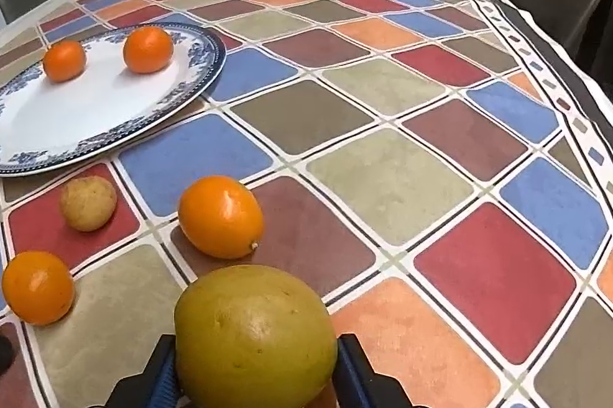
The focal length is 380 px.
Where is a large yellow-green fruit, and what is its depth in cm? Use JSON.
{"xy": [257, 352], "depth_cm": 9.3}
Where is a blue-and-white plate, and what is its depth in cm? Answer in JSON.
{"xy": [39, 125], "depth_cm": 24.3}
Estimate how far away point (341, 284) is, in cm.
15.2
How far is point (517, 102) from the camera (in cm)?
23.6
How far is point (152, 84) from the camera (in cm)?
25.8
